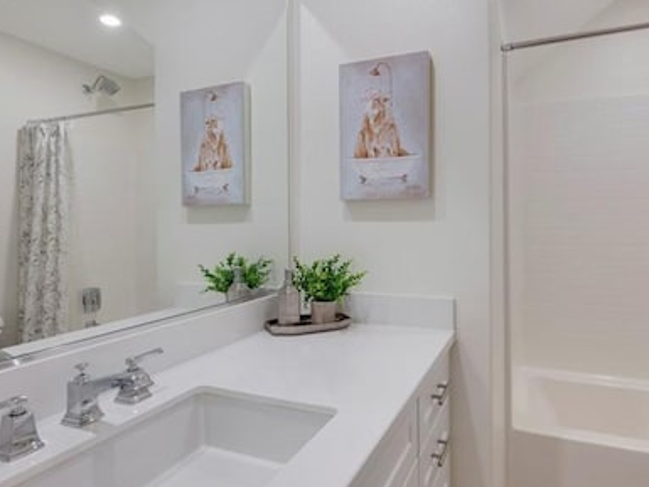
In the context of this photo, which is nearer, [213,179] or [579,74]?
[213,179]

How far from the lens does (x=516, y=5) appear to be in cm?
171

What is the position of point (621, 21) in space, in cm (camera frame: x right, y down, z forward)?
(156, -117, 217)

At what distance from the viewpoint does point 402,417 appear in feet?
3.04

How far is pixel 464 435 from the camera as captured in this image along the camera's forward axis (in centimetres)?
146

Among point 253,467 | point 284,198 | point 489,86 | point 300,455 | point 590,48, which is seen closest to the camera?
point 300,455

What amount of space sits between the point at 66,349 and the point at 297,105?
3.65ft

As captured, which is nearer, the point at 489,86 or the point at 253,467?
the point at 253,467

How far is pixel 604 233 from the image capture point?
2248mm

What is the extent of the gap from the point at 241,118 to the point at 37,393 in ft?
3.20

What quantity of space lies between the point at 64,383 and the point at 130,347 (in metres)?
0.17

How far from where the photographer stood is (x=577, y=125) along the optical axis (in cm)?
227

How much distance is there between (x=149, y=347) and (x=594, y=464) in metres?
1.60

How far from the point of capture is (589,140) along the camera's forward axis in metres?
2.25

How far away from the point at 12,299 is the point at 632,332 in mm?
2577

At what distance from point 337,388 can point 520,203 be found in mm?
1787

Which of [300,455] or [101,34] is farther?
[101,34]

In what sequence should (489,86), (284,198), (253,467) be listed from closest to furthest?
(253,467)
(489,86)
(284,198)

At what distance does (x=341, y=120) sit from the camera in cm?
156

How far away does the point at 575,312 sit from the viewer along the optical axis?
7.62 feet

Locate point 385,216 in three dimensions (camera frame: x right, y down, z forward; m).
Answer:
(0.22, -0.10, 1.54)

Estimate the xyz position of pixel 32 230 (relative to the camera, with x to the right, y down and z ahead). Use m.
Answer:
(-0.58, -0.03, 0.93)

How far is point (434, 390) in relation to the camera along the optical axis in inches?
48.7
